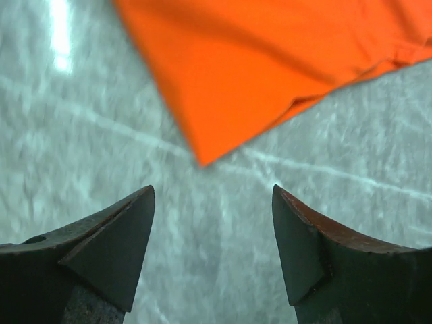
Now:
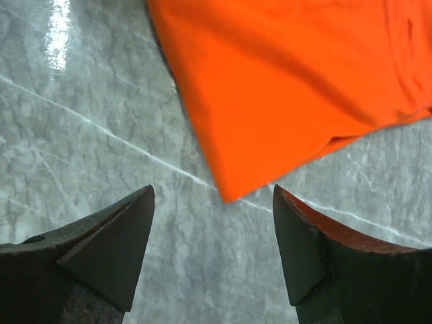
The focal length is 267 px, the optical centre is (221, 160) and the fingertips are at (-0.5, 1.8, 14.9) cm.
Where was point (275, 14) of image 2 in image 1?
out of view
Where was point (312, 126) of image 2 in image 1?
[274, 91]
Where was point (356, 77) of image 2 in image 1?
[310, 41]
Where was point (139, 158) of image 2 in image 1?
[125, 137]
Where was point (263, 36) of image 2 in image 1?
[217, 17]
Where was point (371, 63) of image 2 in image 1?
[323, 26]
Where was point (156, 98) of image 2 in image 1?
[133, 84]
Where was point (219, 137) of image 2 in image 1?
[189, 111]
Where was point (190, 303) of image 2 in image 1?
[186, 257]
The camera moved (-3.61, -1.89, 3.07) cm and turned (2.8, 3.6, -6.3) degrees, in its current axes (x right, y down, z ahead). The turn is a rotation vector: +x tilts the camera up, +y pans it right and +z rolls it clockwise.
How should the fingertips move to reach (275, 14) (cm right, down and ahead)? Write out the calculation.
Same point in image 1: out of view, so can't triangulate
Estimated depth ~ 20.3 cm
Right of the camera = (x - centre x) * depth / focal length = (275 - 221) * 20.3 / 267 = 4.1 cm
Down from the camera = (y - centre y) * depth / focal length = (14 - 160) * 20.3 / 267 = -11.1 cm
Offset = (right, down, depth) - fingertips = (4.1, -11.1, 20.3) - (-0.5, 1.8, 14.9) = (4.6, -12.9, 5.4) cm
Between the fingers? no
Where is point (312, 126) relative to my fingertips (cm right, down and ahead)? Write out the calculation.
Same point in image 1: (274, 91)
Lens distortion: small
Corrected for the turn = (274, 91) rotated by (-2.8, -3.6, 6.3) degrees = (263, 111)
Parallax in x = 263 - 312 = -49 px
Pixels from centre = 263 - 221 = 42 px
Depth = (focal length * move right - pixels from centre * move ahead) / parallax = (267 * (-3.61) - 42 * 3.07) / (-49) = (-963.87 - 128.94) / (-49) = -1092.81 / (-49) = 22.3 cm
Right of the camera = (x - centre x) * depth / focal length = (312 - 221) * 22.3 / 267 = 7.6 cm
Down from the camera = (y - centre y) * depth / focal length = (126 - 160) * 22.3 / 267 = -2.8 cm
Offset = (right, down, depth) - fingertips = (7.6, -2.8, 22.3) - (-0.5, 1.8, 14.9) = (8.1, -4.6, 7.4) cm
Between the fingers? no
